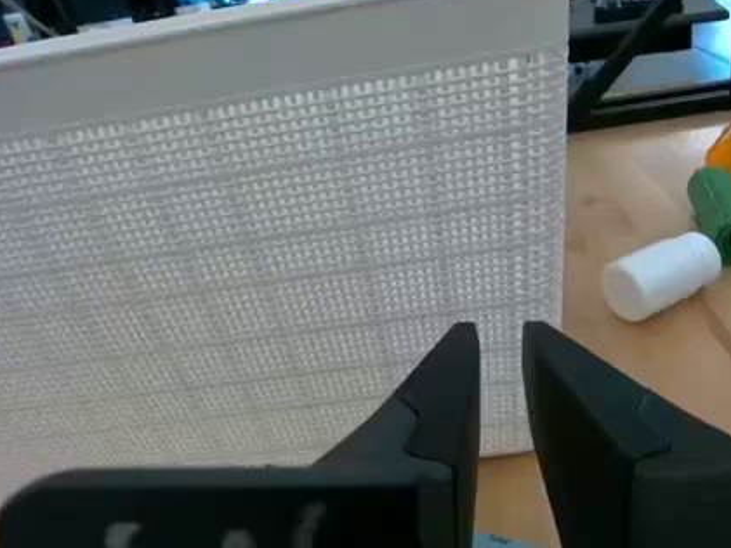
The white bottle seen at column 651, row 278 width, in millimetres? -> 37
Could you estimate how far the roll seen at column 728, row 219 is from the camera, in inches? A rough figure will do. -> 15
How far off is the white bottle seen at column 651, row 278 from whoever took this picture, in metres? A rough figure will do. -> 0.34
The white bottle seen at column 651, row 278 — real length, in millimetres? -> 79
